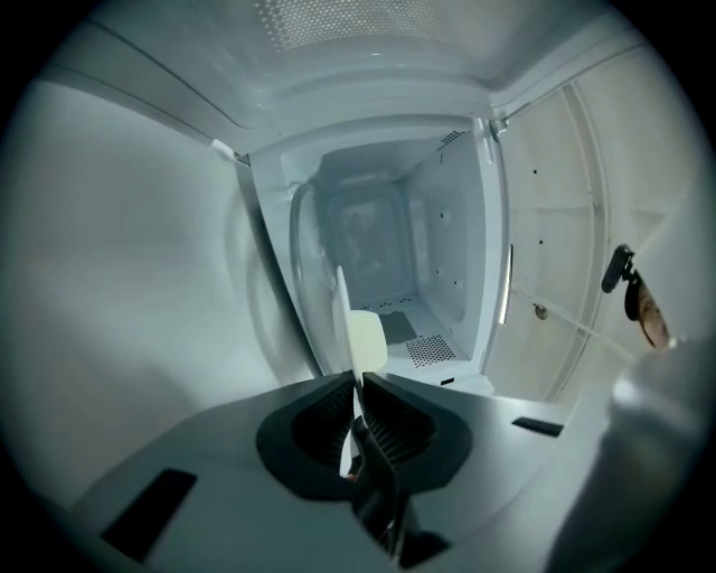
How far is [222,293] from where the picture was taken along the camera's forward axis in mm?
96

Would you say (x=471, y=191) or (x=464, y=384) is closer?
(x=471, y=191)

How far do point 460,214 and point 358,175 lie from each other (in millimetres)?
210

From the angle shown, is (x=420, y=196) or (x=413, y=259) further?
(x=413, y=259)

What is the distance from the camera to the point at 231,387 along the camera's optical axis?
0.082m

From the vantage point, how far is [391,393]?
75mm

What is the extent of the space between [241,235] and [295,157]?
3.34 inches

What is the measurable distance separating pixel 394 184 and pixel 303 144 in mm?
281

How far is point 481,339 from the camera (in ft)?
0.618

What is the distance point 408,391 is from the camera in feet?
0.237

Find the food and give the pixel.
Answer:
(366, 339)

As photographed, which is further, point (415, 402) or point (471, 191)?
point (471, 191)

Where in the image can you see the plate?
[341, 319]

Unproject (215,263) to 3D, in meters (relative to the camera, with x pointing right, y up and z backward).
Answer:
(-0.100, 0.015, -0.094)

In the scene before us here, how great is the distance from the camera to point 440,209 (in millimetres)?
248

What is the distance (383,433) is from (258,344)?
0.115m

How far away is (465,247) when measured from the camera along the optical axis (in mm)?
192

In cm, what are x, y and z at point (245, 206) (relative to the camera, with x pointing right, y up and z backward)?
(-11.1, 7.6, -13.5)

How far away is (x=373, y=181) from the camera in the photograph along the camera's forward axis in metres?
0.323
